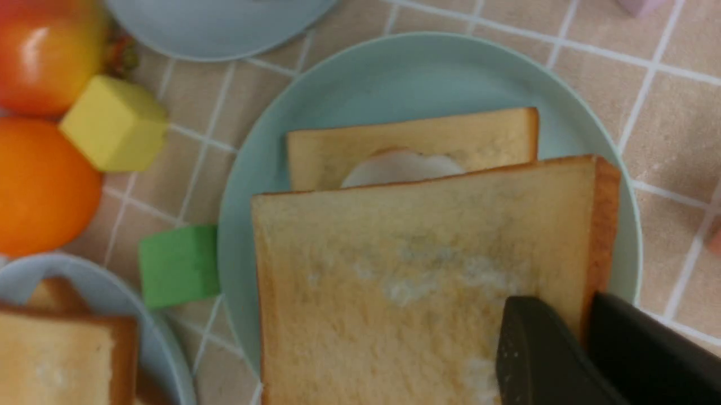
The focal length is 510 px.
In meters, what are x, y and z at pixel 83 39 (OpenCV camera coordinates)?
(-0.147, -0.089, 0.267)

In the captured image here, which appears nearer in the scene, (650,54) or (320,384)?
(320,384)

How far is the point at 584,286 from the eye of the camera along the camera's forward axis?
10.6 centimetres

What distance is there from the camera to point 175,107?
308 mm

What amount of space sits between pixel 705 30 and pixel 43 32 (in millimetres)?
308

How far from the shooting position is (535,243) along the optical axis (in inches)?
4.33

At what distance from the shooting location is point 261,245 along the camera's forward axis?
0.147 metres

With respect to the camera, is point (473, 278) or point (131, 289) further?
point (131, 289)

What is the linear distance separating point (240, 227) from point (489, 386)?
171 millimetres

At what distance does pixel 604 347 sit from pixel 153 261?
0.218 meters

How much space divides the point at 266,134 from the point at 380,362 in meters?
0.156

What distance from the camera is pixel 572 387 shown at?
3.25 inches

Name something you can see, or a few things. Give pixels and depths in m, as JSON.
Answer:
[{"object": "grey-blue plate", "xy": [17, 275], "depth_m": 0.305}, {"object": "toast slice", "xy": [405, 292], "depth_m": 0.131}, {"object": "red apple", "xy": [44, 50], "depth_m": 0.256}, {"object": "green plate", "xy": [394, 72], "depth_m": 0.244}, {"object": "fried egg", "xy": [400, 166], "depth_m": 0.204}, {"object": "yellow block", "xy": [116, 124], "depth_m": 0.272}]

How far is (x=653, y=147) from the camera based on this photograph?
219 millimetres

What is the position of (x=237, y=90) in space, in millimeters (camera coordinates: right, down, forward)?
(-73, -68, 294)

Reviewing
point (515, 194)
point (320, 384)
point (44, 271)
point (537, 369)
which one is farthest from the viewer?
point (44, 271)

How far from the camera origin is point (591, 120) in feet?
0.674

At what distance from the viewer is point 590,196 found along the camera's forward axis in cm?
10.3
